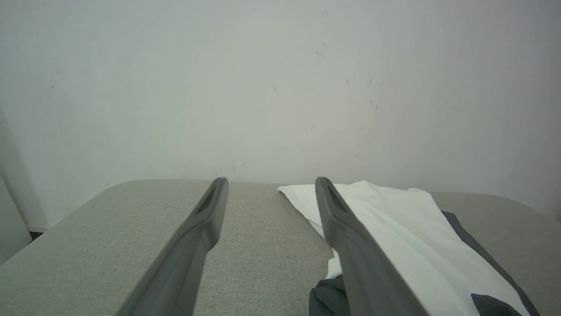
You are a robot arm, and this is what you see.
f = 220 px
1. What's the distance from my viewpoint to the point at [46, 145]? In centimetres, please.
63.7
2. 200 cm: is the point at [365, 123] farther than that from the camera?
no
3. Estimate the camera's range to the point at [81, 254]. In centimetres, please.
29.6
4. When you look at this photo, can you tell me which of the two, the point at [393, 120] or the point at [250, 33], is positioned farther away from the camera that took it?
point at [393, 120]
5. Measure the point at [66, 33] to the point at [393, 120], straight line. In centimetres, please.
92.0
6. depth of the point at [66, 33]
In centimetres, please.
53.2
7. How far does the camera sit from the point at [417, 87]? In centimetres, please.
59.7
